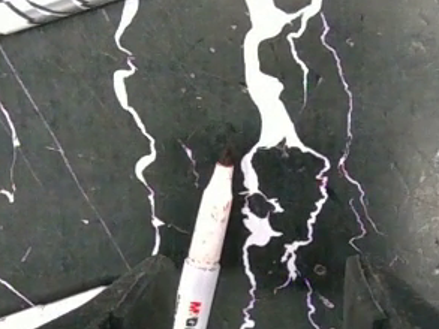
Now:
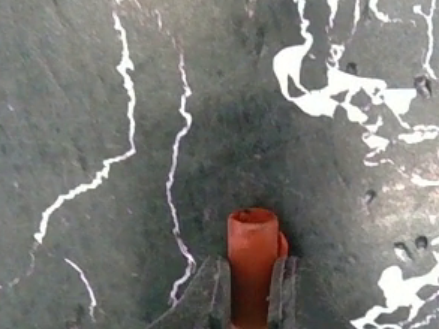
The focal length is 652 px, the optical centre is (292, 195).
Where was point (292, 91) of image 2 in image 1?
out of view
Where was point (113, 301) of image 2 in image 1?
out of view
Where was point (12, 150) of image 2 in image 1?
out of view
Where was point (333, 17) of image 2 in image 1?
out of view
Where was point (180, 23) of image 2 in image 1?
out of view
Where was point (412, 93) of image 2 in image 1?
out of view
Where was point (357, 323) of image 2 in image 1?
out of view
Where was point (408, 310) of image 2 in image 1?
out of view
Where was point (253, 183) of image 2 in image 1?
out of view
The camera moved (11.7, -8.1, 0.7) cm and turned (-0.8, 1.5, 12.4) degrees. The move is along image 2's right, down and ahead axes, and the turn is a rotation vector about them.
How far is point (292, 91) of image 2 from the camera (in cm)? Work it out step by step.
Match in image 1: out of view, so can't triangulate
Depth by eye ~ 14.1 cm
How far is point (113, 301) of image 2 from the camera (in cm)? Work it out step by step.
Match in image 1: out of view, so can't triangulate
Depth by eye ~ 15.6 cm
